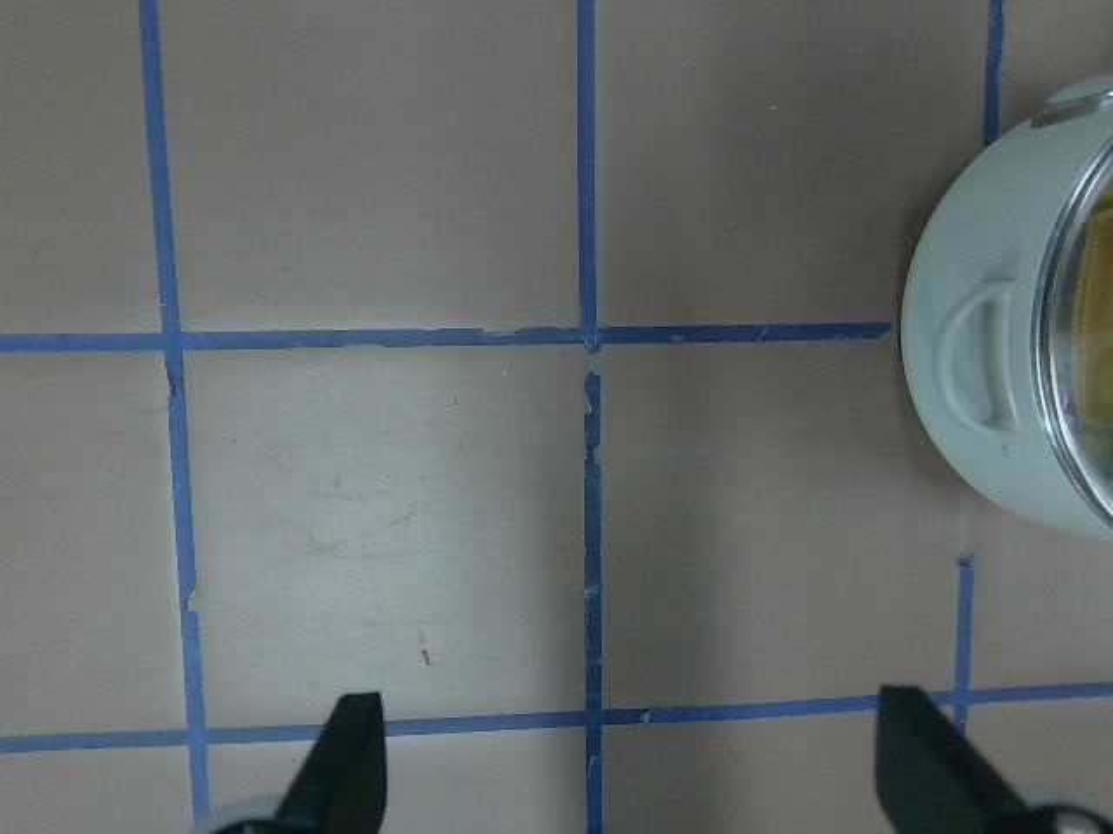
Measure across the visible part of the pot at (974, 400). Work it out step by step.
Actual span ≈ 19.9 cm
Edges: (1006, 136), (1006, 508)
Span in the image = 508 - 136 = 372 px
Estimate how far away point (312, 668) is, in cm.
48.3
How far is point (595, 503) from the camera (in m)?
0.485
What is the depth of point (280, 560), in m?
0.474
